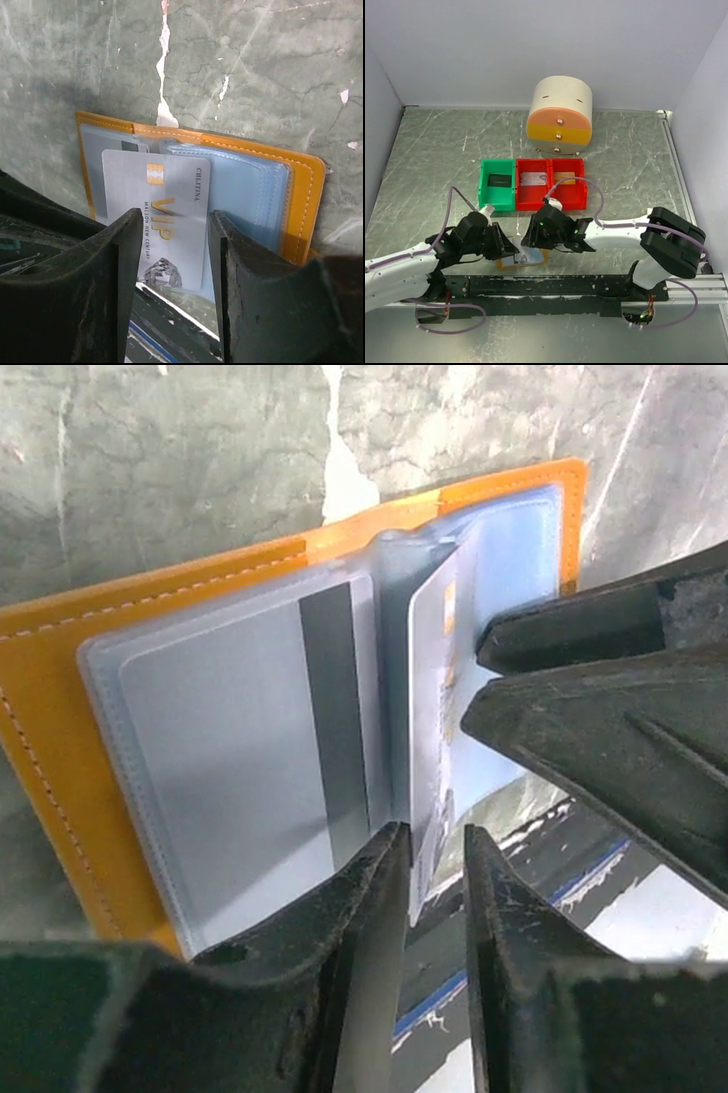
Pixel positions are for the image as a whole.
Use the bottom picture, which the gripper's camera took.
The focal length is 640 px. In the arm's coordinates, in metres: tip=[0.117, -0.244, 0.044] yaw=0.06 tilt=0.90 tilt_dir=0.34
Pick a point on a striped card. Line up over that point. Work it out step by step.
Striped card: at (251, 757)
Where the gripper would land: (361, 779)
Offset right in the image ≈ -0.029 m
Offset up in the image ≈ 0.023 m
Image right, in the arm's axes = (cos(yaw), sin(yaw)) = (cos(0.06), sin(0.06)) = (0.998, 0.060)
Image up, in the arm's axes = (-sin(yaw), cos(yaw)) = (-0.060, 0.998)
Move = offset right × image right + offset up × image up = -0.029 × (0.998, 0.060) + 0.023 × (-0.060, 0.998) = (-0.030, 0.021) m
Target = tip + move = (0.117, -0.244) + (-0.030, 0.021) = (0.087, -0.223) m
Length of the move = √((-0.030)² + 0.021²) = 0.037 m
Lined up to begin with (within 0.02 m)? 0.037 ≥ 0.02, so no
